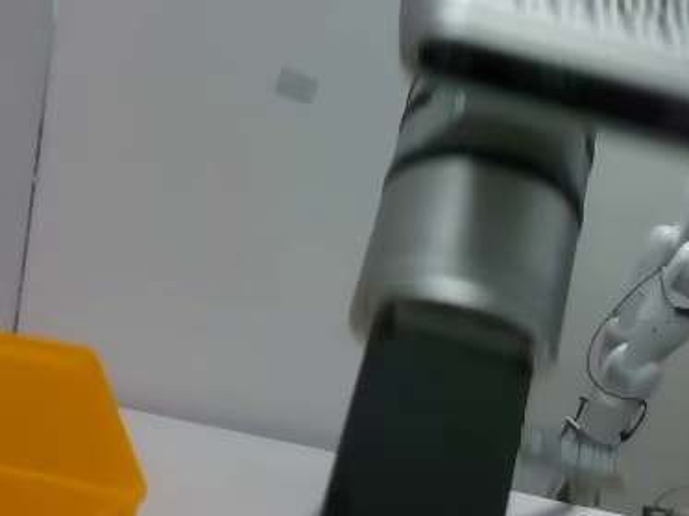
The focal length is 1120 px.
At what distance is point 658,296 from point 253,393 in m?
1.211

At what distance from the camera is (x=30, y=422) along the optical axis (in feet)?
1.722

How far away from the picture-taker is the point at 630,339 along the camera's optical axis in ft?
6.398

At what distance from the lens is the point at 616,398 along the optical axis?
198.3cm

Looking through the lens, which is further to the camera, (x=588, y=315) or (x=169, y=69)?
(x=588, y=315)

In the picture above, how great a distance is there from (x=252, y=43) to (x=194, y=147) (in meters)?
0.090

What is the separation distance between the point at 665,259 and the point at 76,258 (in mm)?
1394

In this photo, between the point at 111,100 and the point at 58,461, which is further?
the point at 111,100

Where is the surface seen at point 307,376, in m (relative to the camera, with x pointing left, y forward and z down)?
(0.028, 0.859, 0.090)

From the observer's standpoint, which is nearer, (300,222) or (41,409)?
(41,409)

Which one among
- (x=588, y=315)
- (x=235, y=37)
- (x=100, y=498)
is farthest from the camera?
(x=588, y=315)

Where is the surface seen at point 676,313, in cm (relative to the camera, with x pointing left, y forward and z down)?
(-55.2, 190.7, 9.1)

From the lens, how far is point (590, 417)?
6.686ft

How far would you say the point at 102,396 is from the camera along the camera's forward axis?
1.721 ft

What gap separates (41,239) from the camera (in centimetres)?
87.1

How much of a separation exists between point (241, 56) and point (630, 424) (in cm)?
136.5

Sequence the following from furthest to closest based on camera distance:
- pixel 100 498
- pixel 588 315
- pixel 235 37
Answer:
pixel 588 315 → pixel 235 37 → pixel 100 498

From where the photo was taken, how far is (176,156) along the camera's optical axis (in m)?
0.851

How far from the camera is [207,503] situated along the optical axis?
2.270 ft

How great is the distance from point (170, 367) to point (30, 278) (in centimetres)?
13.0

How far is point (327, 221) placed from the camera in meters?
0.843

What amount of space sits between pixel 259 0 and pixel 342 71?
0.082m

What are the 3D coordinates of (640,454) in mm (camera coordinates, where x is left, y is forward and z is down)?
(-595, 2330, 394)
